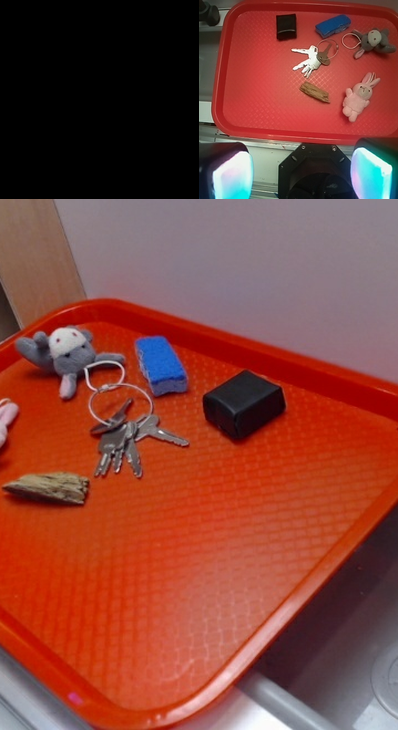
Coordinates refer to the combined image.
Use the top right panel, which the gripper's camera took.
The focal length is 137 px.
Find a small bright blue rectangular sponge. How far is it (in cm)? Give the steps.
Pixel: (333, 24)
Endpoints: (317, 32), (349, 19)
Apparent size = sqrt((349 - 317)^2 + (32 - 19)^2) = 35 px
Real size: about 7.4 cm
Depth = focal length * real size / apparent size = 137 * 7.4 / 35 = 29.0 cm
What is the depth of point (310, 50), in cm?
28.8
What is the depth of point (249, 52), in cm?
29.4
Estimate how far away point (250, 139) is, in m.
0.277
